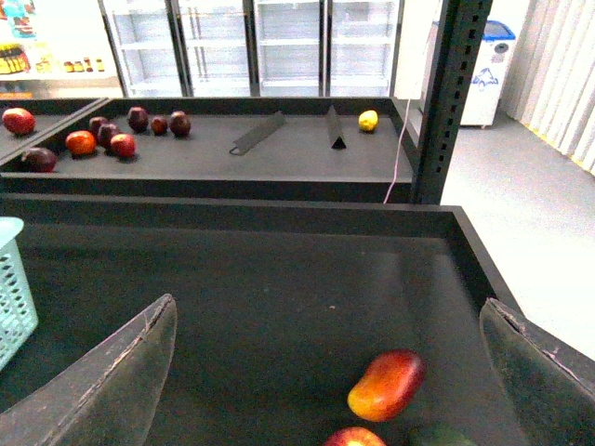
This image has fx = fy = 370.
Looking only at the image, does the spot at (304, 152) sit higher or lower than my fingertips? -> higher
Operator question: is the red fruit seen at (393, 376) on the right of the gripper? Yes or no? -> yes
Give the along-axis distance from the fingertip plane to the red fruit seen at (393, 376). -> roughly 9.3 in
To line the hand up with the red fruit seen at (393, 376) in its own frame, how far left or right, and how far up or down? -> 4.5 in to the right, 13.0 in down
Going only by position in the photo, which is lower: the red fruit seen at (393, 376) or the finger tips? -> the red fruit seen at (393, 376)
